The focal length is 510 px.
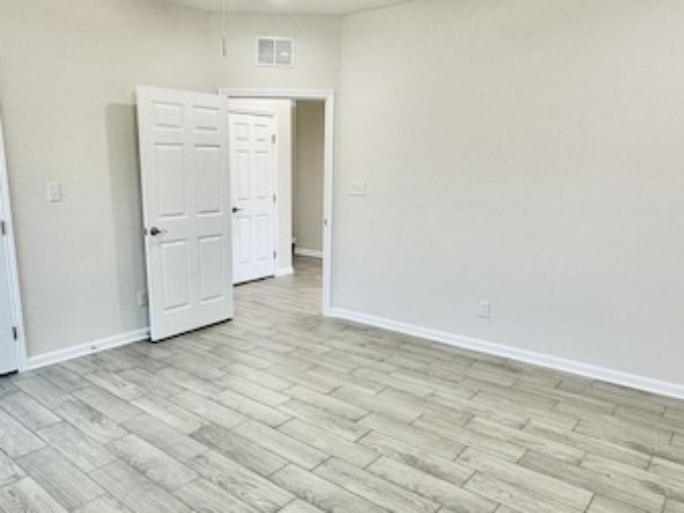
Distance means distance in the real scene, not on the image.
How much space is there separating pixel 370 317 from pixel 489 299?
1.16 m

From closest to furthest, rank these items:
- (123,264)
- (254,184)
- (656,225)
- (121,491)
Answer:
1. (121,491)
2. (656,225)
3. (123,264)
4. (254,184)

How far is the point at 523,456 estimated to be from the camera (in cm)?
265

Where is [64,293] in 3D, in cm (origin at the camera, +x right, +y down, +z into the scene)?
(-212, 29, 369)

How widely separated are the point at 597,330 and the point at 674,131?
1.34 metres

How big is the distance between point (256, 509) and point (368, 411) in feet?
3.53

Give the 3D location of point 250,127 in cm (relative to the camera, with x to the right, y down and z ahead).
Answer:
(-116, -155, 621)

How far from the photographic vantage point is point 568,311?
3765 mm

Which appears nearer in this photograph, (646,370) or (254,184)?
(646,370)

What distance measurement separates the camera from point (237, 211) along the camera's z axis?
6.11 metres

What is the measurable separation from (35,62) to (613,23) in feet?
12.4

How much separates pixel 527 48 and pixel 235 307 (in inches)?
138

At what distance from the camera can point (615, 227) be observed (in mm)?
3520

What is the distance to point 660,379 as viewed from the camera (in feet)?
11.4

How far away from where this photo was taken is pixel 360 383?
137 inches

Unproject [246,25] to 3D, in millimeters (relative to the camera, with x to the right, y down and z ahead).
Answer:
(-864, -2000, 4483)

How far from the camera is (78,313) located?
379cm

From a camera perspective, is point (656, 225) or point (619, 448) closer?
point (619, 448)

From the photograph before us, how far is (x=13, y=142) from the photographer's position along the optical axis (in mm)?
3287

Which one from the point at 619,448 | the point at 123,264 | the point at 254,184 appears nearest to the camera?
the point at 619,448

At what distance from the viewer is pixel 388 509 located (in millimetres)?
2185

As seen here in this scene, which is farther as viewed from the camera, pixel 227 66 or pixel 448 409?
pixel 227 66

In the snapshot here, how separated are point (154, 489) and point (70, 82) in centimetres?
288
